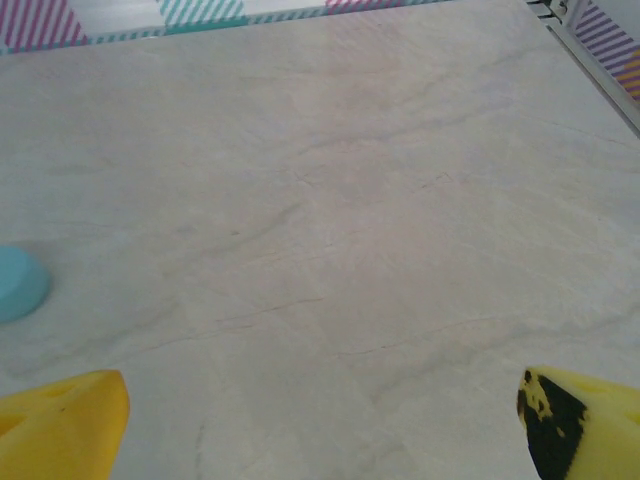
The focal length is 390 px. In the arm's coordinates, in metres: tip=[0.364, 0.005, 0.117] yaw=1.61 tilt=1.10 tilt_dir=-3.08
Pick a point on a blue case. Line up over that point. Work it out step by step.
Blue case: pixel (20, 282)
Going straight down, the gripper lands at: (334, 455)
Gap right in the picture: about -0.167 m
Gap up in the picture: about 0.083 m
Picture right, in the arm's axes = (cos(yaw), sin(yaw)) = (cos(1.61), sin(1.61)) = (-0.039, 0.999)
Picture up, in the arm's axes = (-sin(yaw), cos(yaw)) = (-0.999, -0.039)
Move = gap right * picture right + gap up * picture up = -0.167 * (-0.039, 0.999) + 0.083 * (-0.999, -0.039) = (-0.076, -0.170) m
Target = tip + move = (0.364, 0.005) + (-0.076, -0.170) = (0.288, -0.165) m
Length of the move = sqrt((-0.076)^2 + (-0.170)^2) = 0.186 m
Lined up before the move (within 0.02 m)? 0.186 >= 0.02, so no
